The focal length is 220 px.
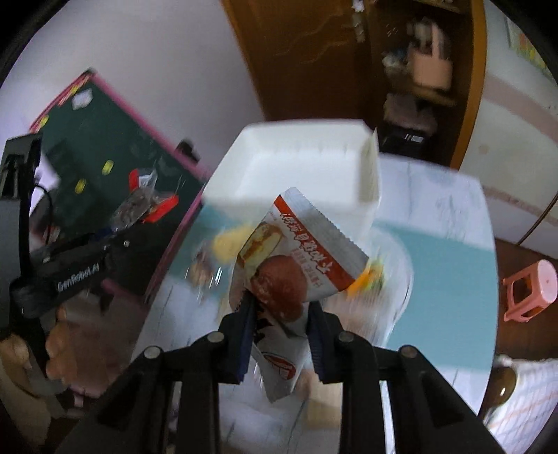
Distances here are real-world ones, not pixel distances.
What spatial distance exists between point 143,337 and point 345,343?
443 mm

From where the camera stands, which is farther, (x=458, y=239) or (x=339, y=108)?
(x=339, y=108)

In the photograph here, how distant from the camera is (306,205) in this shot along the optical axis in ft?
0.396

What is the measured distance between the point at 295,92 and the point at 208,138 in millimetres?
725

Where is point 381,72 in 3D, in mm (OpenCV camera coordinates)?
(605, -1001, 867)

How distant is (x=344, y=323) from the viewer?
0.246 meters

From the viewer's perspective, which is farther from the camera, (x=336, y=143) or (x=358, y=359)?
(x=336, y=143)

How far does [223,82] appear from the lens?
3.311 ft

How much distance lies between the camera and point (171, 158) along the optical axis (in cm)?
62.2

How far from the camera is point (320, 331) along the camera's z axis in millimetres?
88

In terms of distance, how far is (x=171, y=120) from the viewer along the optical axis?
2.647ft

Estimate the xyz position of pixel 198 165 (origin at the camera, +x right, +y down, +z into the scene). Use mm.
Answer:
(-297, -275, 703)

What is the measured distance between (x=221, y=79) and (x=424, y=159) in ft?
4.153

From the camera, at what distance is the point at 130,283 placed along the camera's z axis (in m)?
0.534

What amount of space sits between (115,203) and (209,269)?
41.9 cm

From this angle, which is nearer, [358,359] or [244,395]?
[358,359]

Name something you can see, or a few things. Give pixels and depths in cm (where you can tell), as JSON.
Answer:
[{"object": "pink stool", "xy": [532, 293]}, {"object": "white bin", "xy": [265, 161], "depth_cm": 51.8}]

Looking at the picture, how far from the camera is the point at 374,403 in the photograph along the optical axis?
0.152ft
